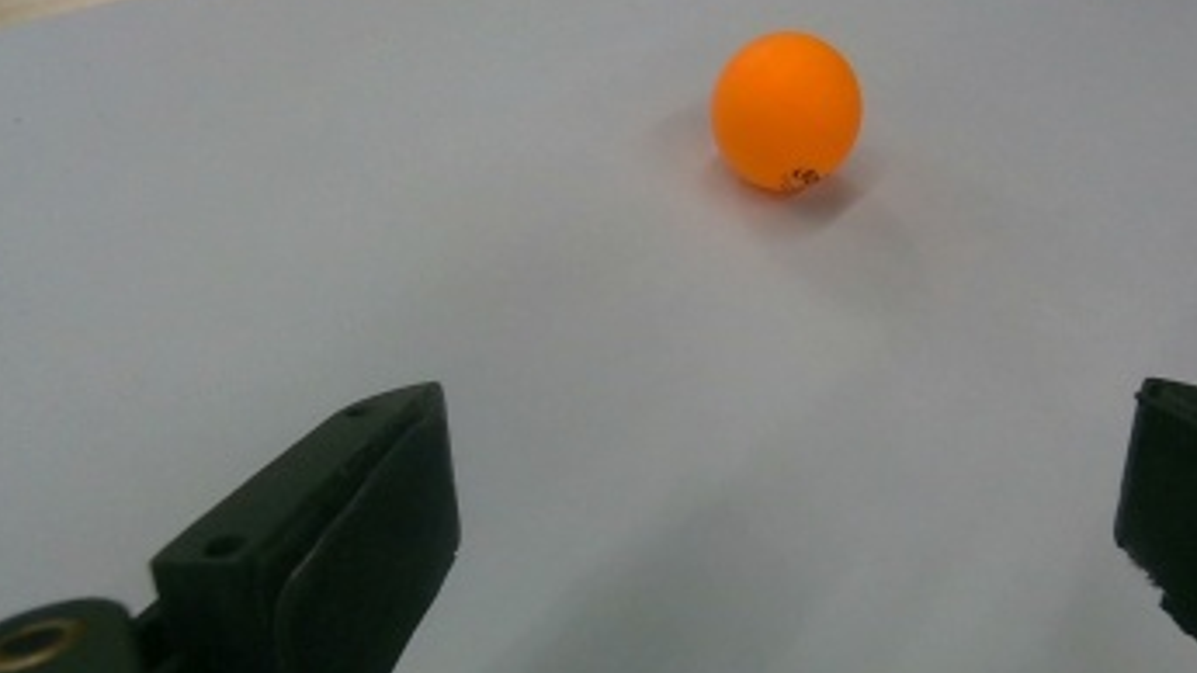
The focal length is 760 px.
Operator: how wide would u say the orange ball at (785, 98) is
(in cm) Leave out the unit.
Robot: 3.8
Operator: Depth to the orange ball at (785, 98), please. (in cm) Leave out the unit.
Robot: 18.6
